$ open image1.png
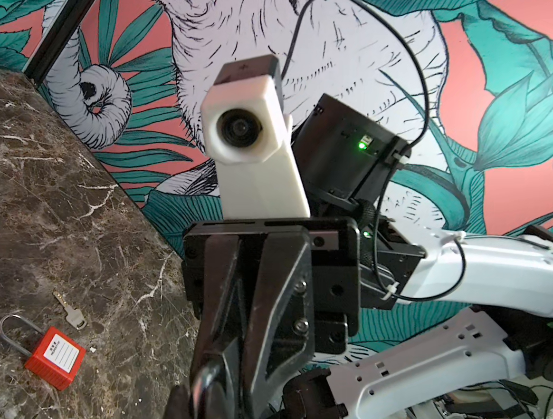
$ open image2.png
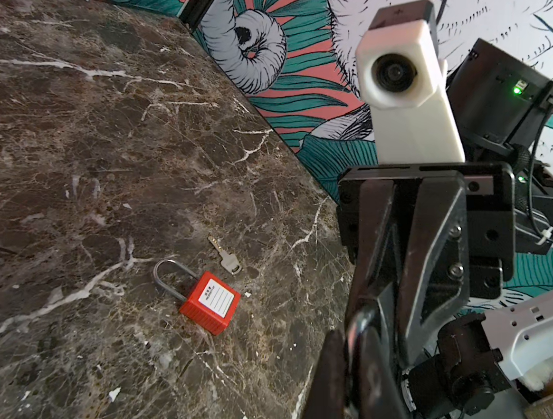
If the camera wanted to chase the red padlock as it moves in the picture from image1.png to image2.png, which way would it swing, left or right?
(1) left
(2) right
(2)
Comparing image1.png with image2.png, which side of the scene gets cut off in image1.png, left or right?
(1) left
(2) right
(1)
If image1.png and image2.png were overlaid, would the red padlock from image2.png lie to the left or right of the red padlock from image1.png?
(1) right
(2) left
(1)
